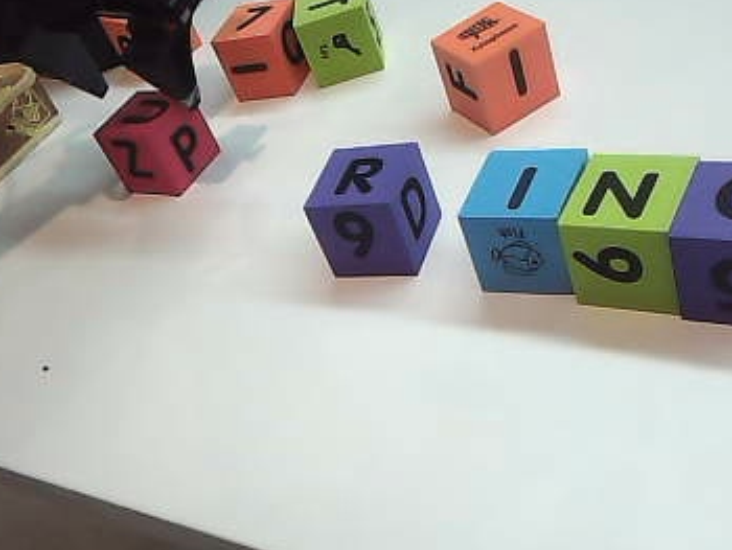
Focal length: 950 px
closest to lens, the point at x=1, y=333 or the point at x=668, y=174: the point at x=668, y=174
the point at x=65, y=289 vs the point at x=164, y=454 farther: the point at x=65, y=289
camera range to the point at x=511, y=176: 46.0 centimeters
